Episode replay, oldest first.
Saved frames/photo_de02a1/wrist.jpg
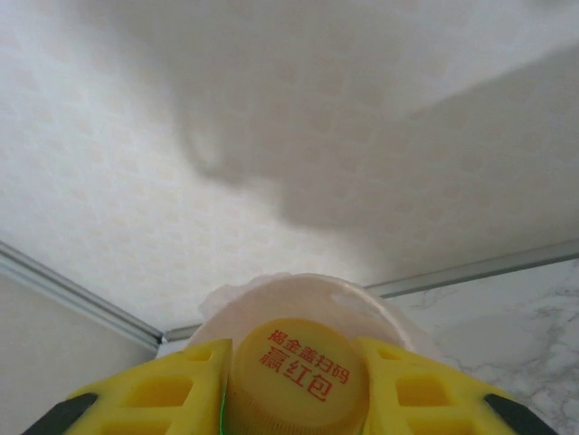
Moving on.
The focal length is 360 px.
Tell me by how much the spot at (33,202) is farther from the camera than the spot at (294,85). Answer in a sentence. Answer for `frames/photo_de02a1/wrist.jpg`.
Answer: It's 19.8 cm farther away.
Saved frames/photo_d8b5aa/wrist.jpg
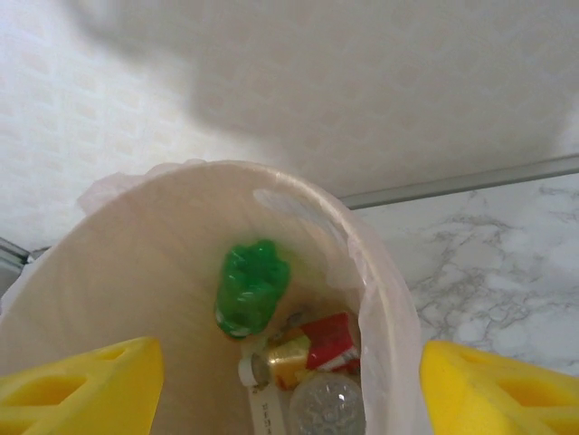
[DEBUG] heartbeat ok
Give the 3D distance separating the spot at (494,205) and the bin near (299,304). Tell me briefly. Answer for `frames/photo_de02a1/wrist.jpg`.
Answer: Around 30.9 cm.
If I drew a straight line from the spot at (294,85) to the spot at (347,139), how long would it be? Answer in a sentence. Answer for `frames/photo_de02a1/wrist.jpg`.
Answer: The distance is about 9.0 cm.
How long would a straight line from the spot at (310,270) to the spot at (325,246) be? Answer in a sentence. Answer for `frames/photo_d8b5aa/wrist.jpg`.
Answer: I get 7.1 cm.
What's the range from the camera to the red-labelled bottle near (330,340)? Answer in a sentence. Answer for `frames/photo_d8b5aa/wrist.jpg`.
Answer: It's 34.3 cm away.
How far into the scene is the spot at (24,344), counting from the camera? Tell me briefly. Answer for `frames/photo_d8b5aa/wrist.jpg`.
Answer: Approximately 24.6 cm.
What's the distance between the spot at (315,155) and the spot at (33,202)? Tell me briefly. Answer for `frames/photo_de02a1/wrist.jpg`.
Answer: Best guess: 46.7 cm.
